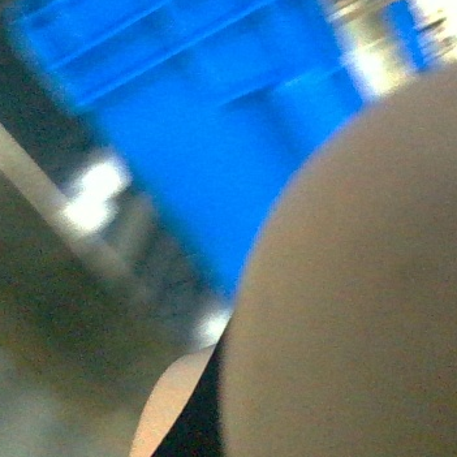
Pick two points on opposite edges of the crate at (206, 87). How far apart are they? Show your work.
Actual size: about 15.4 cm
Endpoints: (120, 152), (319, 3)
Size in pixels = sqrt((319 - 120)^2 + (152 - 3)^2) = 249 px
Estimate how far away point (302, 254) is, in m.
0.073
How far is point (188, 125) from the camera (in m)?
0.318
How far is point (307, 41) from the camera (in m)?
0.327
